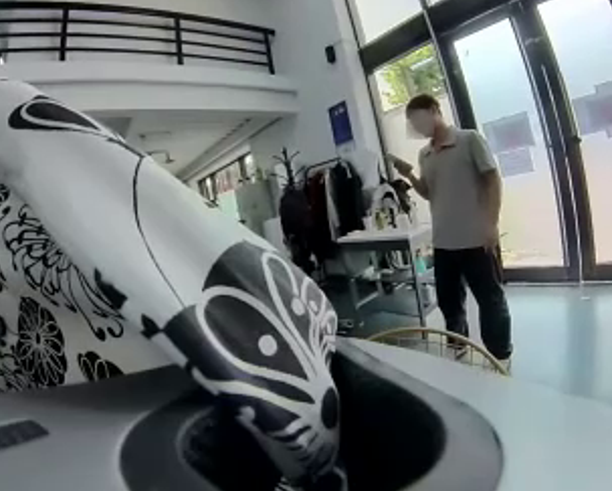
Input: Looking at this photo, what's the depth of point (x=257, y=184)? (Unit: m) A rough figure will do. Answer in JSON.
Output: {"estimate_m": 3.8}
Input: How far is point (x=493, y=116) from me, looking through this camera? (Unit: m) A rough figure will do. Answer in JSON.
Output: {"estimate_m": 2.1}
Input: Camera-to-point (x=427, y=164) range? (Unit: m) A rough figure will do. Answer in JSON.
Output: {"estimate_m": 1.7}
Input: Figure out whether point (x=582, y=1) or point (x=316, y=176) is nearer the camera. Answer in JSON.
Output: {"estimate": "point (x=582, y=1)"}
Input: What is the distance between the camera and point (x=540, y=59)? (Unit: m) A rough figure will do. Answer in JSON.
Output: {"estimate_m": 1.7}
Input: what depth is point (x=499, y=118) at
(Unit: m) A rough figure will do. Answer in JSON.
Output: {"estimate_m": 2.1}
